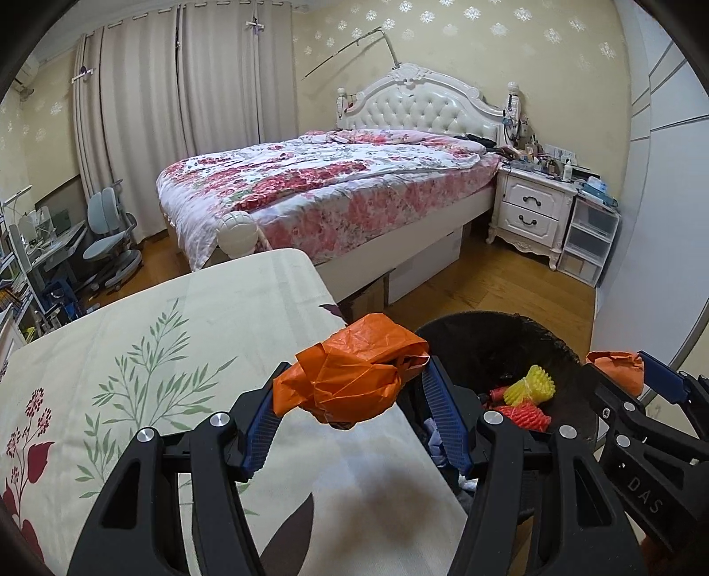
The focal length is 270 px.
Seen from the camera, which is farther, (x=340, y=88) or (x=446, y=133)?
(x=340, y=88)

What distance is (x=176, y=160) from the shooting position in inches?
78.38

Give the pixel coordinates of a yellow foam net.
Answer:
(534,390)

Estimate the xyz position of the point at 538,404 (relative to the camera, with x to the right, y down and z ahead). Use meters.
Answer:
(0.243, 0.142, 0.284)

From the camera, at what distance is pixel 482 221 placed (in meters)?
1.785

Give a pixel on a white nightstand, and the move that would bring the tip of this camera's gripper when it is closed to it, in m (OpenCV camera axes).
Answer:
(532, 208), offset (1.090, -0.587, 1.232)

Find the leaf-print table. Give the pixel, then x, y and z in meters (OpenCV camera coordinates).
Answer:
[177, 346], at (-0.179, 0.048, 0.228)

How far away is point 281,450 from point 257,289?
0.196 m

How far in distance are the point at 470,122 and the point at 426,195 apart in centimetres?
130.8

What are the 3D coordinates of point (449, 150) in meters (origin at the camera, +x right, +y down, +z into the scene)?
(0.515, -0.819, 1.287)

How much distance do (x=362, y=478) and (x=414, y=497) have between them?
35mm

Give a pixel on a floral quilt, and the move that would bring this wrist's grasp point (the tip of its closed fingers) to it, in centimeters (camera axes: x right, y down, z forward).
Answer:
(337, 186), offset (-5.3, -35.2, 59.8)

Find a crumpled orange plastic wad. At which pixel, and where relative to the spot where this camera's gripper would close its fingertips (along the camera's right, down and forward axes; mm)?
[350, 377], offset (-2, -9, -43)

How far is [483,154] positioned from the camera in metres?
1.332

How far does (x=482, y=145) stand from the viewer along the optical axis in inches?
52.46

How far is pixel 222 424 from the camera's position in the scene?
0.067m

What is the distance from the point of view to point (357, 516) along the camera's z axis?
121 mm

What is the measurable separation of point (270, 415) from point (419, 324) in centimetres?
110.2

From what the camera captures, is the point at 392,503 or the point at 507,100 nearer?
the point at 392,503

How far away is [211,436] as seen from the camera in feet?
0.200

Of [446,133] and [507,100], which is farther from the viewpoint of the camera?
[446,133]

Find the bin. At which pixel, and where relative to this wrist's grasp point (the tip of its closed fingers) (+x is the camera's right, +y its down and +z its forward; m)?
(479, 328), offset (0.174, 0.008, 0.225)

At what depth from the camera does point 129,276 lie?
1.647 metres
